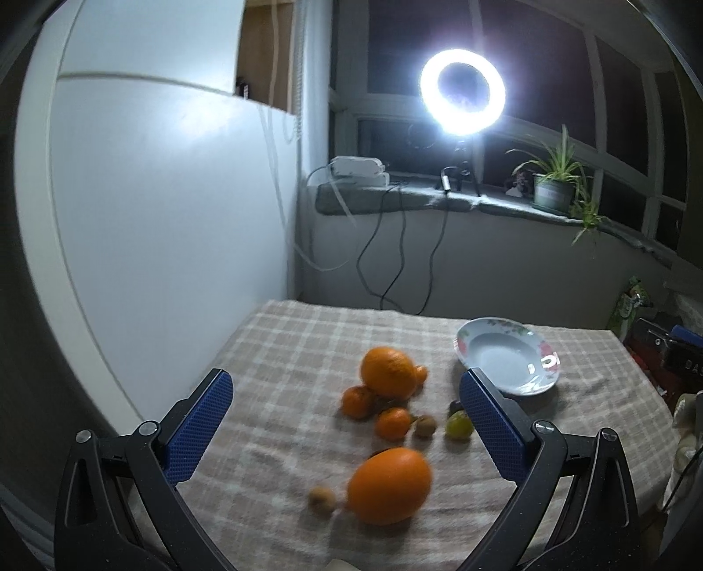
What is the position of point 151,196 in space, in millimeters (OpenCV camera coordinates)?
(-218, -107, 230)

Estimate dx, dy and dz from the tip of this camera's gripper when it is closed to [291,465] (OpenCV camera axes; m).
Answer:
(-0.056, 0.142, 0.100)

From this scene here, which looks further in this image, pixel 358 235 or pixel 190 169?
pixel 358 235

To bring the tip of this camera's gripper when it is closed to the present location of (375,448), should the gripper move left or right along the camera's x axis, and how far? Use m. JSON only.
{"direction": "right", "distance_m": 0.031}

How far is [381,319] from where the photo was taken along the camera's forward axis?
1.562ft

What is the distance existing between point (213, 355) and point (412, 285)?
555 millimetres

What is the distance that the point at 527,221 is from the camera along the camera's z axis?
0.614m

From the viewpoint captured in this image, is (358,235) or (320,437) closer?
(320,437)

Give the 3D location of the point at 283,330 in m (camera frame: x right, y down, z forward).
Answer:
(-0.106, 0.065, 0.441)

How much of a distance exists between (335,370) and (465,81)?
34.22 inches

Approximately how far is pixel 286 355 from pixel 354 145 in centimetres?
124.8

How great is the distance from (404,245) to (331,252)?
0.676ft

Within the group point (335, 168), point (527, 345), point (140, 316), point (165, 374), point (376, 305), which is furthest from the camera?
point (376, 305)

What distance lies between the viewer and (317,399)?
315 millimetres

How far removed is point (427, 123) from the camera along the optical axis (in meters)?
1.174

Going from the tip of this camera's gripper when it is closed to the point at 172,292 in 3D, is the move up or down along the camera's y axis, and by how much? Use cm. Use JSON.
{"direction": "up", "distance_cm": 3.4}

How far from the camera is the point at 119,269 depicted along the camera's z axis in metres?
0.202

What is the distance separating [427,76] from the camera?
56.4 cm

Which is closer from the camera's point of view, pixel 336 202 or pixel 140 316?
pixel 140 316

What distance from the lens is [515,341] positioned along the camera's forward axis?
0.387 m

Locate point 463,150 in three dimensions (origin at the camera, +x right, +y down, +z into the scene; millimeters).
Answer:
(355, -430, 689)

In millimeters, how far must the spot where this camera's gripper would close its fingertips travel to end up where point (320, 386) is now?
225

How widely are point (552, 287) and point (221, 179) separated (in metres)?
0.919

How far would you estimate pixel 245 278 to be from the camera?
484 mm

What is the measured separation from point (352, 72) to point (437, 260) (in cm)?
114.4

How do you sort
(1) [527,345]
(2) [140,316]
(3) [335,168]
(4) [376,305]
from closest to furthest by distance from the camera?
1. (2) [140,316]
2. (1) [527,345]
3. (3) [335,168]
4. (4) [376,305]

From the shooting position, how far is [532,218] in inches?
23.92
